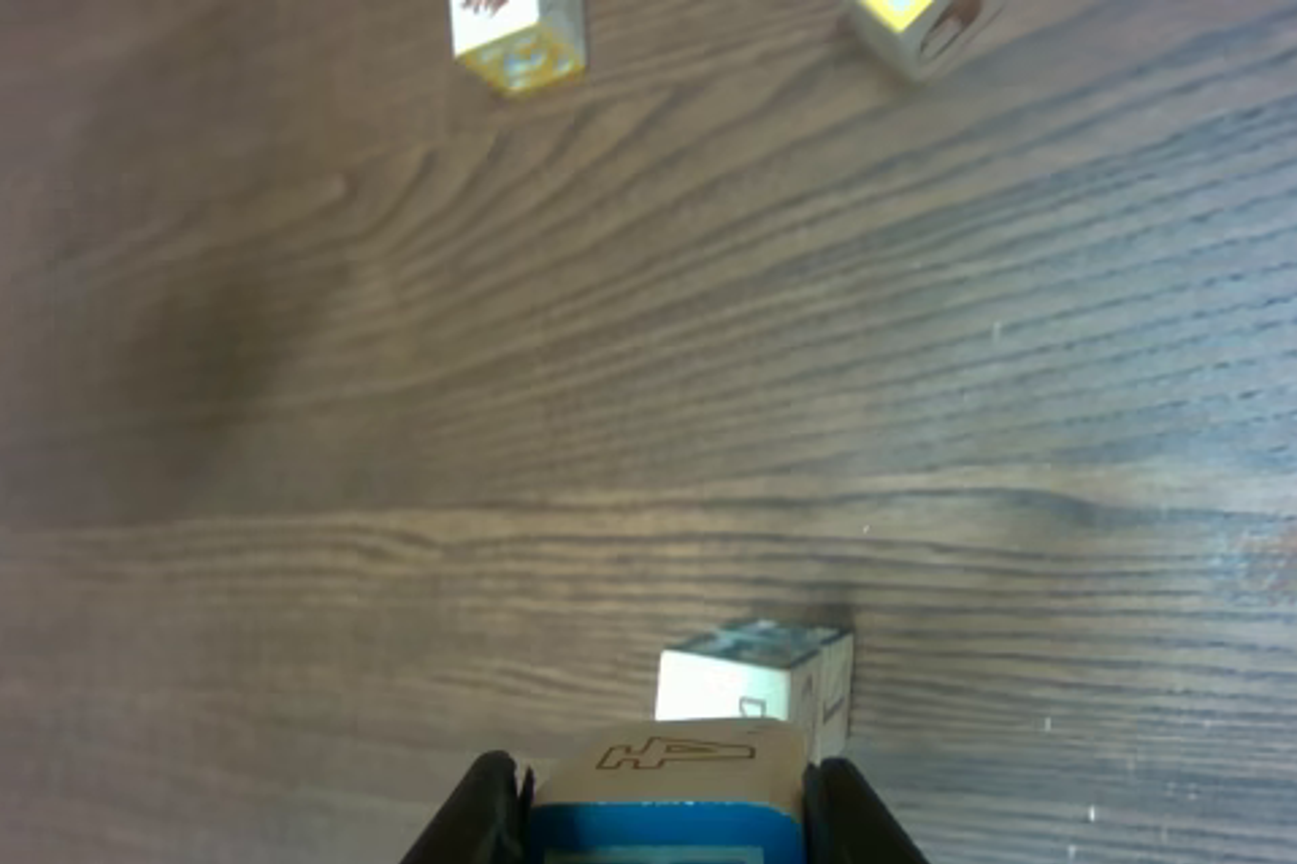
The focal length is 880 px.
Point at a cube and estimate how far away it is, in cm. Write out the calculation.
Position in the image: (664, 838)
Opposite edges: (526, 846), (802, 846)
Span in pixels = 802 - 526 = 276 px
Physical span ~ 2.5 cm
Distance from the camera = focal length * physical span / span in pixels = 880 * 2.5 / 276 = 8.0 cm
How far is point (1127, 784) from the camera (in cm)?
20.7
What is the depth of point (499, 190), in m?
0.29
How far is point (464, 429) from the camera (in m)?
0.29
